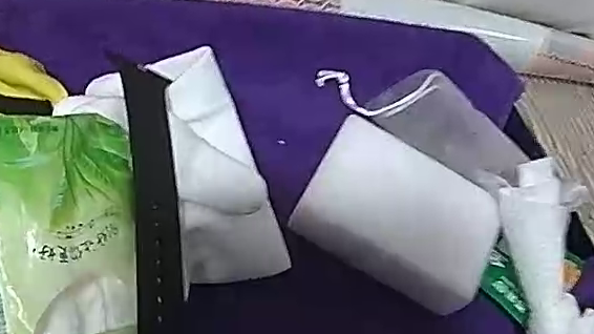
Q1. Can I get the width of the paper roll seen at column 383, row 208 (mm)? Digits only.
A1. 55

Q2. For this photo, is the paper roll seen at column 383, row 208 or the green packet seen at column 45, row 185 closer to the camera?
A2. green packet

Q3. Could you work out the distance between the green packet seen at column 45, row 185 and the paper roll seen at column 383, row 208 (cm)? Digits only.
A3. 13.6

